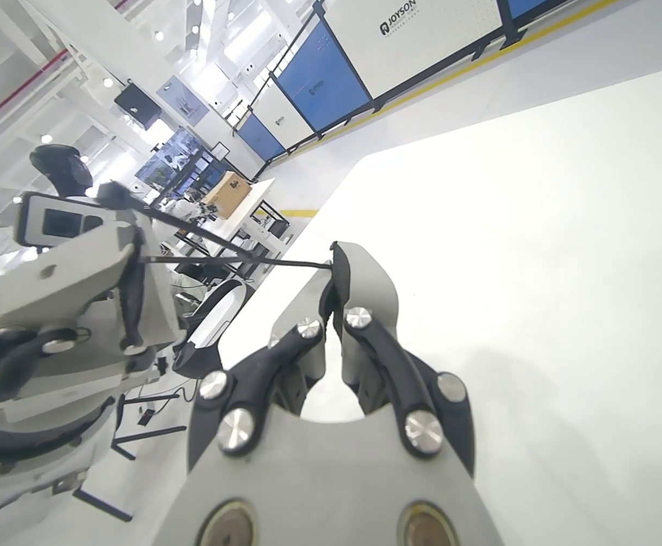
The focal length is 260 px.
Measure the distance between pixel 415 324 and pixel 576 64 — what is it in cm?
180.8

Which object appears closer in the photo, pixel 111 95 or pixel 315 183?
pixel 315 183

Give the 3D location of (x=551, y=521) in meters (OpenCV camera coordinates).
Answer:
(0.126, 0.141, 0.139)

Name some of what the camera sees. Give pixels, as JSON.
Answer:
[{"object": "black zip tie", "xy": [295, 264]}]

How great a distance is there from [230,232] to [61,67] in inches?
184.86

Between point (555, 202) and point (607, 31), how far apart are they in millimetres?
1836

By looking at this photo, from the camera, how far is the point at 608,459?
136 millimetres

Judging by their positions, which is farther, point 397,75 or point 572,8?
point 397,75

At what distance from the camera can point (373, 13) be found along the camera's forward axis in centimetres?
189.9

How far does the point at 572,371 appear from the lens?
164 mm

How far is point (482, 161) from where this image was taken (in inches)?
12.80

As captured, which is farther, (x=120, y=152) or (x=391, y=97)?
(x=120, y=152)

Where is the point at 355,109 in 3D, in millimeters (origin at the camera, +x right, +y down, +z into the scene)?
(322, -1969, 2837)

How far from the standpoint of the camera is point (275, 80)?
3.196 metres

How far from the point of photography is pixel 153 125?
14.179ft

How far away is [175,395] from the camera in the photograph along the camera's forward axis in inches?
88.44

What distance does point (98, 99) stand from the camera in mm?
3974

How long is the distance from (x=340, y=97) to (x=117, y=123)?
13.123ft
